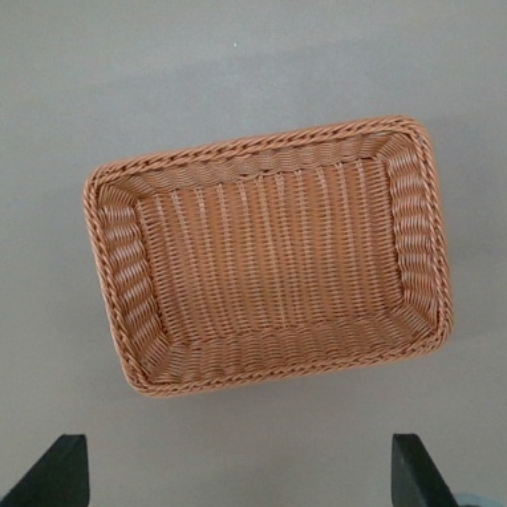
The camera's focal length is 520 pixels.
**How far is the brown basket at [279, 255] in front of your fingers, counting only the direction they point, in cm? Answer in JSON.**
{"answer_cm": 40.3}

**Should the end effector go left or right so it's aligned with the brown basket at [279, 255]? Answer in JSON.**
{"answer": "right"}

